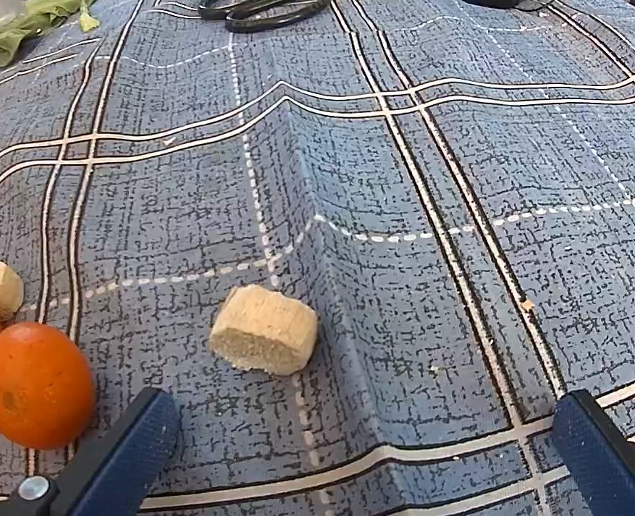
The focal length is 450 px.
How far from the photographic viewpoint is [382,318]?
0.402 ft

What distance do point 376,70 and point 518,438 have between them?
0.591ft

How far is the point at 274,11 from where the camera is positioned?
0.269 m

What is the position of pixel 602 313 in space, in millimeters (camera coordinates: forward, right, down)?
(120, 90, 17)

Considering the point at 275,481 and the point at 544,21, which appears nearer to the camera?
the point at 275,481

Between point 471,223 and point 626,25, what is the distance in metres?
0.222

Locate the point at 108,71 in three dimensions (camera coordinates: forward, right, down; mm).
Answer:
(213, -118, -103)

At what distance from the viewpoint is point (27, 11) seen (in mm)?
320

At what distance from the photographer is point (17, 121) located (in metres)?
0.196

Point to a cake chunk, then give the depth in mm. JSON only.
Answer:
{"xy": [265, 328], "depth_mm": 102}

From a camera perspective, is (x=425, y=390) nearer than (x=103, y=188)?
Yes

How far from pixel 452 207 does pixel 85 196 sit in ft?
0.476

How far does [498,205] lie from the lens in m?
0.149

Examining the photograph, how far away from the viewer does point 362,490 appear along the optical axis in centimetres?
9.3

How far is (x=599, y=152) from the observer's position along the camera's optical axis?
165 millimetres

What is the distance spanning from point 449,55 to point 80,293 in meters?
0.207

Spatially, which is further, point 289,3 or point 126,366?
point 289,3

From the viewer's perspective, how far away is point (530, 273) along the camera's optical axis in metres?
0.132
